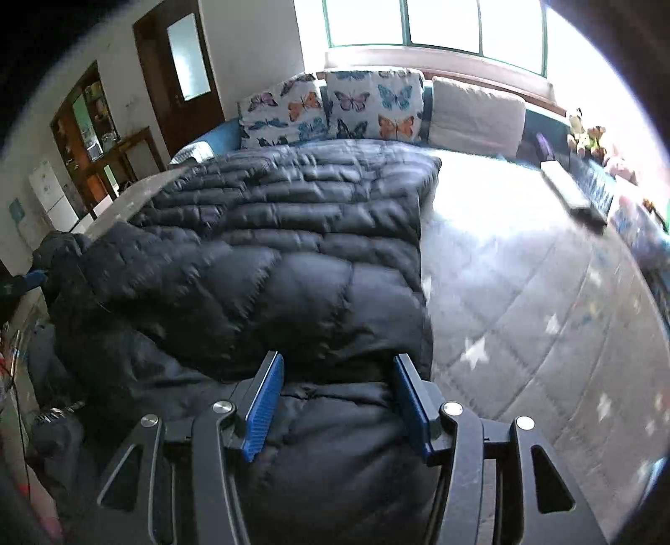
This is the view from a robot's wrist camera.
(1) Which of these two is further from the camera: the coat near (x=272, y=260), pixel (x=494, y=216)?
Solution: Pixel (x=494, y=216).
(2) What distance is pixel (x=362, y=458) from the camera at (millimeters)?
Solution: About 87 millimeters.
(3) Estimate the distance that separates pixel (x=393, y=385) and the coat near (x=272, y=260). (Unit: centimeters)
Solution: About 9.9 centimeters.
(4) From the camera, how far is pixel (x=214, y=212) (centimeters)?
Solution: About 26.1 centimeters.
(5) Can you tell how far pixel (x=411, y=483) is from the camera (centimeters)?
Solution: About 8.3 centimeters.
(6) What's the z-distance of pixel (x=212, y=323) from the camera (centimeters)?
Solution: About 13.4 centimeters.
